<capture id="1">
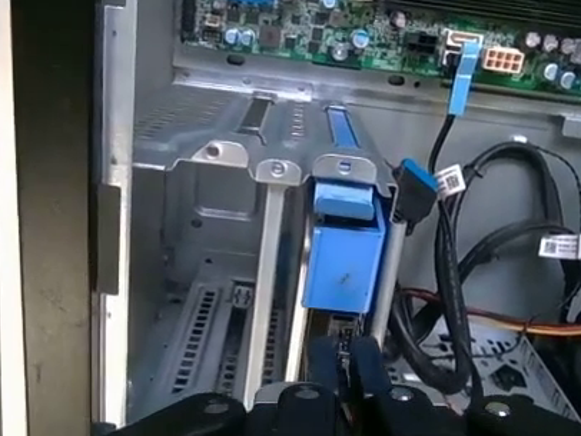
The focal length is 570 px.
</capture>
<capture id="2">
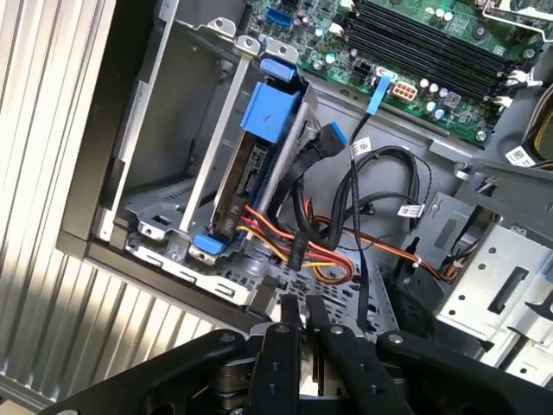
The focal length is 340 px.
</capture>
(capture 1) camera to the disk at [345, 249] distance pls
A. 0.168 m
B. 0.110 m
A
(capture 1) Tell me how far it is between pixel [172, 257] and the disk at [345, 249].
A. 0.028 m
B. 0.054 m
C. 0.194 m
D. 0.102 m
C
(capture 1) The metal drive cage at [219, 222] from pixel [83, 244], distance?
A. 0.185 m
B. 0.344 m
A
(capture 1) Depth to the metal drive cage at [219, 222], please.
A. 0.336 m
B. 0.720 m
A
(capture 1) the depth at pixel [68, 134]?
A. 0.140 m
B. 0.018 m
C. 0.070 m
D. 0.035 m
A
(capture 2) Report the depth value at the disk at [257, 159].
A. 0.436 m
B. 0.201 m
B
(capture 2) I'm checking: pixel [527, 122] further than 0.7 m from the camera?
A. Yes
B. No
B
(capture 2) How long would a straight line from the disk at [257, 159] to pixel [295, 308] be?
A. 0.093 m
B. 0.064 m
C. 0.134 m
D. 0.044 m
A
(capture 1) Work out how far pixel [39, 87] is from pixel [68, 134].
0.013 m.
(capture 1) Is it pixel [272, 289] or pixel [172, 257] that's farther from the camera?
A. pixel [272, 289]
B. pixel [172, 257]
B
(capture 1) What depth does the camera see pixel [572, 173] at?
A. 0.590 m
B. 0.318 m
B
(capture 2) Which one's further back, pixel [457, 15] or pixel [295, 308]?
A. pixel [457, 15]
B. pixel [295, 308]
A
